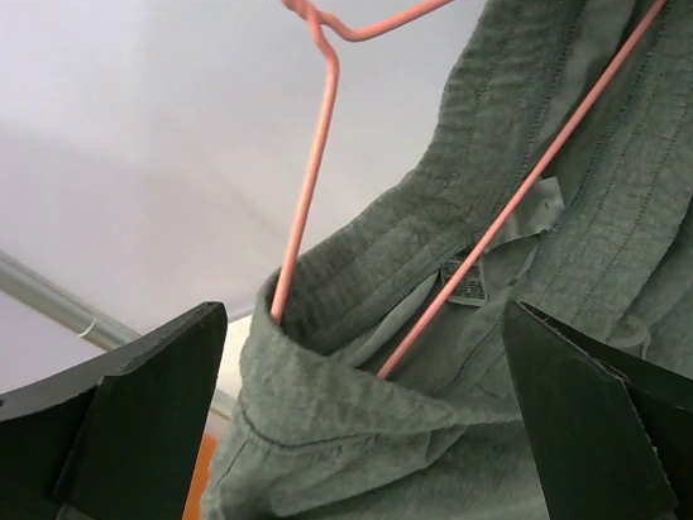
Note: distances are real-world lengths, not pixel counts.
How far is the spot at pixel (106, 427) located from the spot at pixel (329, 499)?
Roughly 15.8 centimetres

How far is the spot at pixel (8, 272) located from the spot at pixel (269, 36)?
Roughly 35.1 centimetres

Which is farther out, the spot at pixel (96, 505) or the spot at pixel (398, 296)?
The spot at pixel (398, 296)

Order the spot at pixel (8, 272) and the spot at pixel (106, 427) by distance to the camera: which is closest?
The spot at pixel (106, 427)

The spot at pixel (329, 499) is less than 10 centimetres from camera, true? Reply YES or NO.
NO

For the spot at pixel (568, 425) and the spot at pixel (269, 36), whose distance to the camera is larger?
The spot at pixel (269, 36)

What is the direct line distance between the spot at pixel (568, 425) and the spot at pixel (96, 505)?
Roughly 9.0 centimetres

